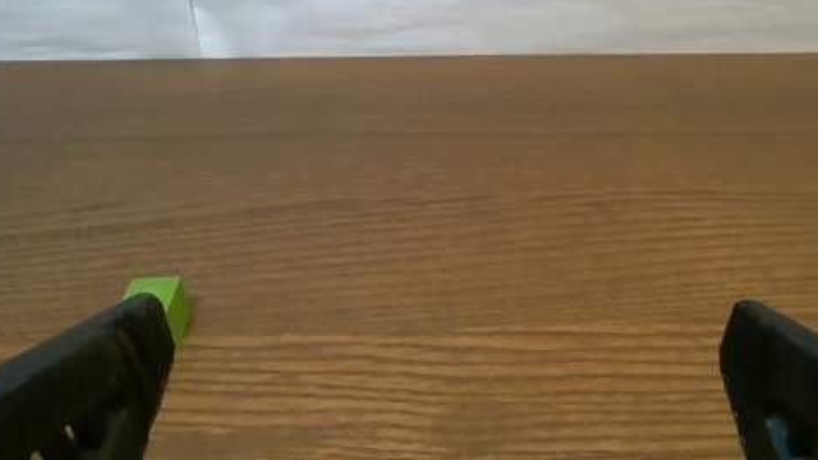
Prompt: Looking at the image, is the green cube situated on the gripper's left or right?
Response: left

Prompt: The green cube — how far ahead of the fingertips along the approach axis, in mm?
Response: 136

